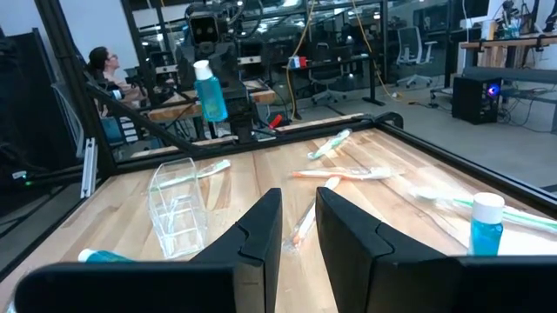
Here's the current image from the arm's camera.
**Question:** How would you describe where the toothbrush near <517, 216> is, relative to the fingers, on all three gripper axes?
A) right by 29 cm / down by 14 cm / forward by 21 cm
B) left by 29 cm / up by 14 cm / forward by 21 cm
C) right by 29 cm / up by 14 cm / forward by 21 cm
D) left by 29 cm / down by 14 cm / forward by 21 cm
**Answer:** A

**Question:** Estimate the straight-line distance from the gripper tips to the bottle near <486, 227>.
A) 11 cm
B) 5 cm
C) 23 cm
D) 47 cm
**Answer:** C

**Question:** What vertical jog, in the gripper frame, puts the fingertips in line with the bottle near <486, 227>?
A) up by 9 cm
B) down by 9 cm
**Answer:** B

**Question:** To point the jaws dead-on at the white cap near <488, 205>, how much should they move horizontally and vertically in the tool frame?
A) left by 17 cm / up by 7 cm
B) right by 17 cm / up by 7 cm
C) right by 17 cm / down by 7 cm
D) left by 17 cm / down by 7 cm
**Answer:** C

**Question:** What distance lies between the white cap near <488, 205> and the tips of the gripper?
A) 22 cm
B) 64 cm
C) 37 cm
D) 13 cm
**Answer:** A

